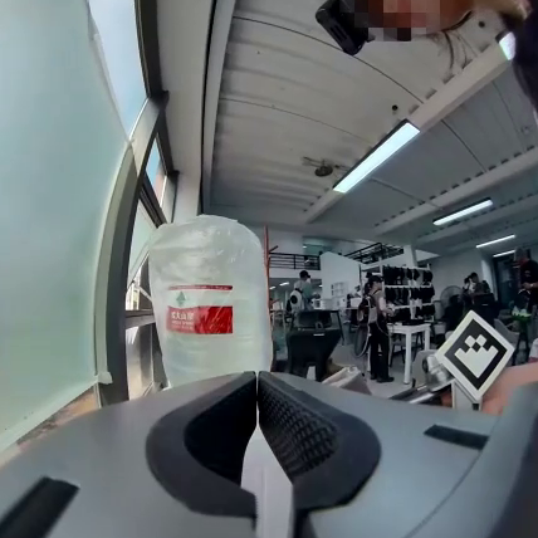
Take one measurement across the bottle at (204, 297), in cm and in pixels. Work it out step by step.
Real span ≈ 27.3 cm
Edge pixels: (152, 306), (266, 287)
Span in the image = √((266 − 152)² + (306 − 287)²) = 116 px
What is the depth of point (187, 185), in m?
1.870
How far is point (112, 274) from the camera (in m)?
0.732
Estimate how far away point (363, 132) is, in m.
1.566
